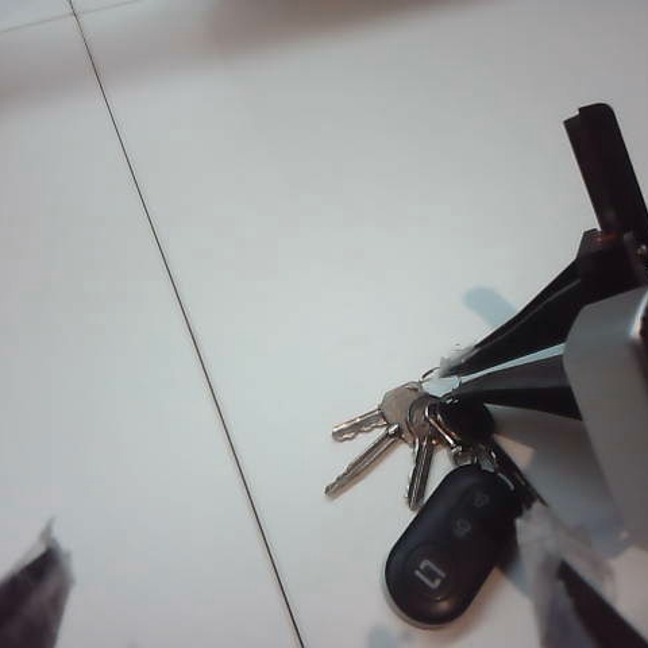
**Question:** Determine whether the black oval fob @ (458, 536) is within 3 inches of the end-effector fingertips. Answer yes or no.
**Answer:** No

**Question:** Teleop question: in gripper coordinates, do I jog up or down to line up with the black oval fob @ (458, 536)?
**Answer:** Down

